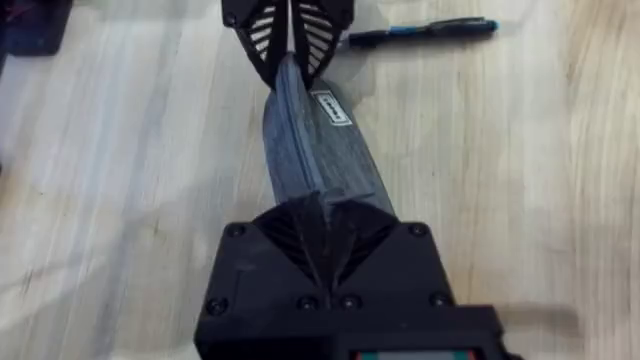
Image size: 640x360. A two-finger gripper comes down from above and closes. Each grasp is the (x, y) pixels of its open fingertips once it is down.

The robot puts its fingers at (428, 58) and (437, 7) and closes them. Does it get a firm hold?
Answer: Yes

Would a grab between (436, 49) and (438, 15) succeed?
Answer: Yes

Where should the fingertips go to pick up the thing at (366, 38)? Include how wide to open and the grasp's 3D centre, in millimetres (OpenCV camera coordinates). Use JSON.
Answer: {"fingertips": [[419, 18], [421, 50]], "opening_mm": 33, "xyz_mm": [87, -127, 331]}

